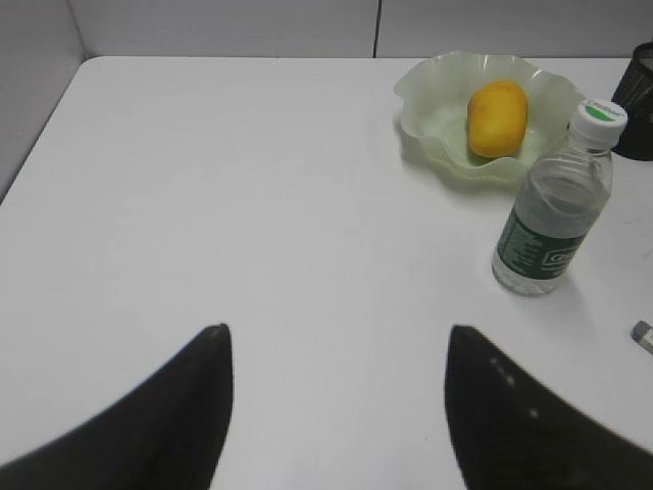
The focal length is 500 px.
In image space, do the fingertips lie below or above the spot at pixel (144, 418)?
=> above
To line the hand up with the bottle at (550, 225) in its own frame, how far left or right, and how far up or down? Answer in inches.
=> 6.3 inches right, 2.3 inches down
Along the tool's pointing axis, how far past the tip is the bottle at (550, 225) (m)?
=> about 0.244 meters
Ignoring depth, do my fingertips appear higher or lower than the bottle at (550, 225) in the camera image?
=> lower
